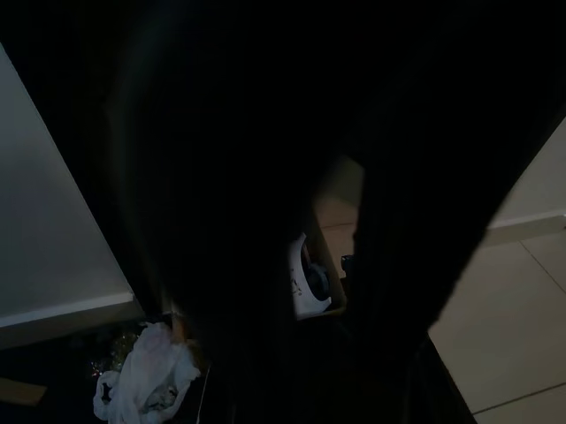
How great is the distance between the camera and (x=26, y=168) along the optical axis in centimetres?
45.5

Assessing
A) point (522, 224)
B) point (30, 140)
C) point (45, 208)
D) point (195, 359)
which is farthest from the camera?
point (522, 224)

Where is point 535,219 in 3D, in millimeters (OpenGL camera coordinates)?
(667, -26, -907)

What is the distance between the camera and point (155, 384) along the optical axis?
2.197 feet

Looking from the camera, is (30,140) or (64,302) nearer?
(30,140)

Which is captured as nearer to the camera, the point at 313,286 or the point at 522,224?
the point at 313,286

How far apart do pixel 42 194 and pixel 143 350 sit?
1.192 feet

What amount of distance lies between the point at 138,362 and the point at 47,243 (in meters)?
0.287

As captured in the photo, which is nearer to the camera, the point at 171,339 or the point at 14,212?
the point at 14,212

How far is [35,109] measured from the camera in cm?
40.1

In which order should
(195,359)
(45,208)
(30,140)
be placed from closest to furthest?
(30,140) < (45,208) < (195,359)

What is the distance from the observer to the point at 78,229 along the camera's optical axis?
1.837 ft

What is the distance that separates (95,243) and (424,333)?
62.5 cm

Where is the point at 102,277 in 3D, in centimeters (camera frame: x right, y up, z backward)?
(-33.5, -13.0, -67.5)

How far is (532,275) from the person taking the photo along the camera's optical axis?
89.2 cm

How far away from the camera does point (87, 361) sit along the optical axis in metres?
0.717

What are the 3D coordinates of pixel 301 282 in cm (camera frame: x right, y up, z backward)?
(4.5, -14.6, -71.1)

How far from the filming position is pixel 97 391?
0.677m

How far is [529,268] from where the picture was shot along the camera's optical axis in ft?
2.963

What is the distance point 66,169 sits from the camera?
0.471 m

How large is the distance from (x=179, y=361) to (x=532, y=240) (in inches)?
37.75

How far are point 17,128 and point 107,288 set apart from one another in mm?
386

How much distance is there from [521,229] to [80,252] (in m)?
1.029
